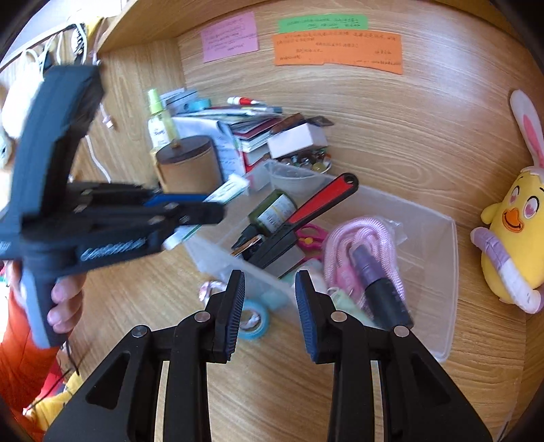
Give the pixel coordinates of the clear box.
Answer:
[448,272]

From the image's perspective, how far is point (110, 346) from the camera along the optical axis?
0.547ft

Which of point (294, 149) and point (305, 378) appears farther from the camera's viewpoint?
point (294, 149)

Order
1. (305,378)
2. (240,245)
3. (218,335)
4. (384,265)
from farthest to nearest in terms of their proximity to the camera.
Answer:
(240,245) > (384,265) > (305,378) > (218,335)

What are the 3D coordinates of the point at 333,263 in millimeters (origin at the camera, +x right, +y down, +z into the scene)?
(64, 36, 194)

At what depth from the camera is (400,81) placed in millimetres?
196

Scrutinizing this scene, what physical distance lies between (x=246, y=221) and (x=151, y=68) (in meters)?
0.416

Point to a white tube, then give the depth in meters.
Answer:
[225, 191], 0.183 meters

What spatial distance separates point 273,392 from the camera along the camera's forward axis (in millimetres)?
139

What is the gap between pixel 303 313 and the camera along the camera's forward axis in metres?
0.090

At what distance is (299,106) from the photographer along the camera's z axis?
0.317 m

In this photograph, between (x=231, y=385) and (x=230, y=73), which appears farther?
(x=230, y=73)

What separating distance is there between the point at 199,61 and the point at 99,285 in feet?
1.595

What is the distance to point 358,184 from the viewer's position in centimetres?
21.2

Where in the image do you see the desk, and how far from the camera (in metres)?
(283, 391), 0.140 metres

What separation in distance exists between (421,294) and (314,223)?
17.4cm

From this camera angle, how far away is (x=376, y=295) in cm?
13.1

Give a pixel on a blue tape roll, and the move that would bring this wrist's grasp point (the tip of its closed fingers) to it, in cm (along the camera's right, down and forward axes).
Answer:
(255,321), offset (-1.3, 5.4, 5.4)

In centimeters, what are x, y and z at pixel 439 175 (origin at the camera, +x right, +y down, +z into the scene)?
(26.7, -7.8, 23.8)

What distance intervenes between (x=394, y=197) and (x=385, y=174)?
0.398ft

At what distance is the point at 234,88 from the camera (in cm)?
35.8
